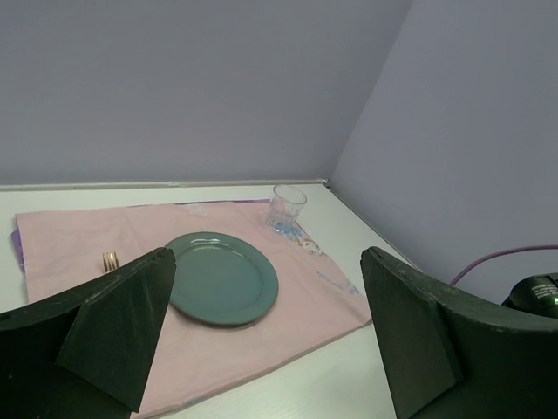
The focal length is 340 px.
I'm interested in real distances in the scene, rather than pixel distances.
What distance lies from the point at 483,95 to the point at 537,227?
0.32 m

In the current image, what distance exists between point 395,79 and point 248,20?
0.47 m

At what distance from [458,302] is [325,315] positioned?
1.881ft

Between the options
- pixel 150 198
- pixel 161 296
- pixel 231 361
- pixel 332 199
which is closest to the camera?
pixel 161 296

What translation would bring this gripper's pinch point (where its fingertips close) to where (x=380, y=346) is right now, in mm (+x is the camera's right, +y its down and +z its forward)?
(43, 33, -22)

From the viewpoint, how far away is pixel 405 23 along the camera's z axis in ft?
2.98

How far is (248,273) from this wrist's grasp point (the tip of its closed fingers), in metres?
0.51

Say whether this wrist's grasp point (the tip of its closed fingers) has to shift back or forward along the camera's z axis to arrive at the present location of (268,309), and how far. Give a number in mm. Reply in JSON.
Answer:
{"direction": "forward", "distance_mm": 433}

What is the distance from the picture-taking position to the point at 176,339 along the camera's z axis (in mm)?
492

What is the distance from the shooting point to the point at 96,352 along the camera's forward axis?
8.8 cm

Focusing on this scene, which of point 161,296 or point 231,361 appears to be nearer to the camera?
point 161,296

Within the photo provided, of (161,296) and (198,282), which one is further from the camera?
(198,282)

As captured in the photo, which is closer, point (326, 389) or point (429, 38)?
point (326, 389)

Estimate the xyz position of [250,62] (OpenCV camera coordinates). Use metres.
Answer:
(-0.069, -0.337, 0.755)

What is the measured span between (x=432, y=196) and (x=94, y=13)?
0.83m

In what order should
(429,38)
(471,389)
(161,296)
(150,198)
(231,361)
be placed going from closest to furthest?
(471,389), (161,296), (231,361), (150,198), (429,38)

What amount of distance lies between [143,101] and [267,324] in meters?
0.50

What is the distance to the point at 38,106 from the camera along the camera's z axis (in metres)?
0.59

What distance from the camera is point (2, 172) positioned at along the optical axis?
0.63 metres

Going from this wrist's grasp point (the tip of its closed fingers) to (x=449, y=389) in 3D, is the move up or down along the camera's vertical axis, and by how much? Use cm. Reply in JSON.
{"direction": "down", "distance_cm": 2.3}

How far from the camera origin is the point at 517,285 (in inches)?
16.44

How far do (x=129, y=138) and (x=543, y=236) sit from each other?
901mm

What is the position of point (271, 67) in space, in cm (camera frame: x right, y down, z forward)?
(-2.3, -34.1, 79.1)

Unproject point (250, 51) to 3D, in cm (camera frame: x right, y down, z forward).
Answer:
(-6.7, -35.4, 73.9)

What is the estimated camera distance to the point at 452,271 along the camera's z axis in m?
0.87

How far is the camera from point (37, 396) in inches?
2.73

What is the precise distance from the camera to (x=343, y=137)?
108.8 centimetres
